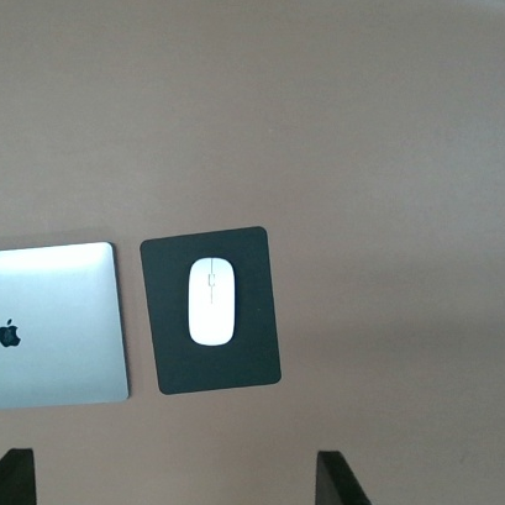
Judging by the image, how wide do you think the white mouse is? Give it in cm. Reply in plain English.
The white mouse measures 5.7 cm across.
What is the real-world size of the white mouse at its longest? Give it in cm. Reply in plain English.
The longest measurement of the white mouse is around 11.2 cm.
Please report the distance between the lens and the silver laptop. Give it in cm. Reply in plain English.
The silver laptop lies at roughly 63.3 cm from the camera.
